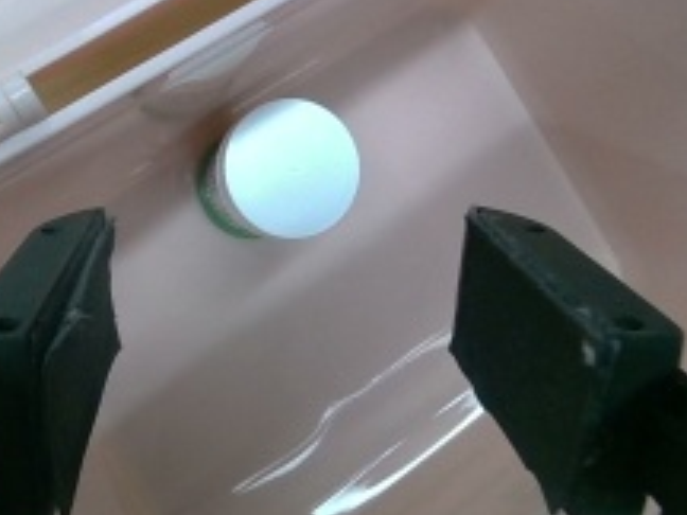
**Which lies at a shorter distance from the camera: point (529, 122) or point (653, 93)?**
point (653, 93)

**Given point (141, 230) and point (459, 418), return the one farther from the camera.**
point (459, 418)

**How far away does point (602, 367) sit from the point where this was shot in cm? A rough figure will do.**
about 8cm

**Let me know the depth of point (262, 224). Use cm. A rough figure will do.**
about 19cm

